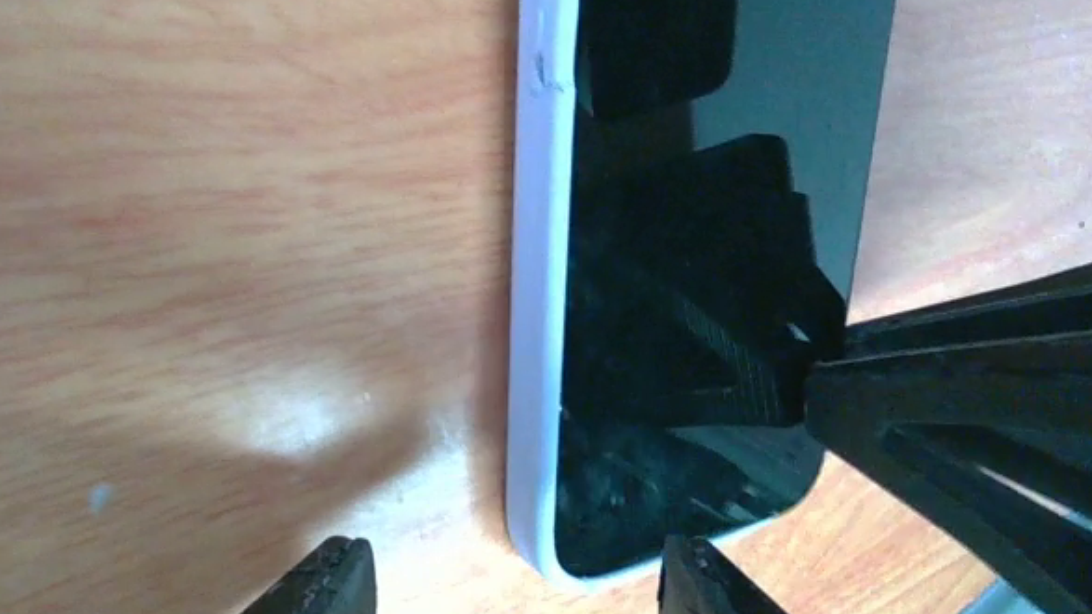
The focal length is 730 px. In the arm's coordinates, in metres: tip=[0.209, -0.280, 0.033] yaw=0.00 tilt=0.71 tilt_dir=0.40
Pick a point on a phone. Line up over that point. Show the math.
Phone: at (707, 19)
Going straight down, the gripper lands at: (425, 512)
Error right in the picture ≈ 0.043 m
Error up in the picture ≈ 0.076 m
Picture right, in the arm's axes = (cos(yaw), sin(yaw)) = (cos(0.00), sin(0.00)) = (1.000, 0.000)
Picture up, in the arm's axes = (-sin(yaw), cos(yaw)) = (0.000, 1.000)
Move = error right * picture right + error up * picture up = 0.043 * (1.000, 0.000) + 0.076 * (0.000, 1.000) = (0.043, 0.076) m
Goal = tip + move = (0.209, -0.280) + (0.043, 0.076) = (0.252, -0.204) m
Distance to move = sqrt(0.043^2 + 0.076^2) = 0.087 m
Lined up to begin with (within 0.02 m)? 0.087 >= 0.02, so no
